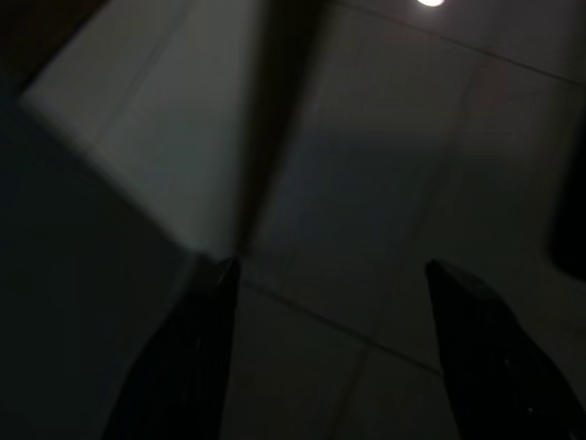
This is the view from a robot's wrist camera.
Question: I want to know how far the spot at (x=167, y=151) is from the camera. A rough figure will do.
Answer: 823 millimetres

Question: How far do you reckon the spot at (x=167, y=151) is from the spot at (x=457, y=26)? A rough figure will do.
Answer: 617 millimetres

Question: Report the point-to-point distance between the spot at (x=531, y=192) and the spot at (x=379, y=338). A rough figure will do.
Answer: 391 millimetres

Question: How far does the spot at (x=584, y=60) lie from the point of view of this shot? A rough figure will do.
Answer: 819 millimetres

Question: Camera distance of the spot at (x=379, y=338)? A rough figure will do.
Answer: 688 millimetres

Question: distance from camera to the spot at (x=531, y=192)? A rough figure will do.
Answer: 780 millimetres

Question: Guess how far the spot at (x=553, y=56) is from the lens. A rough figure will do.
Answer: 825 millimetres

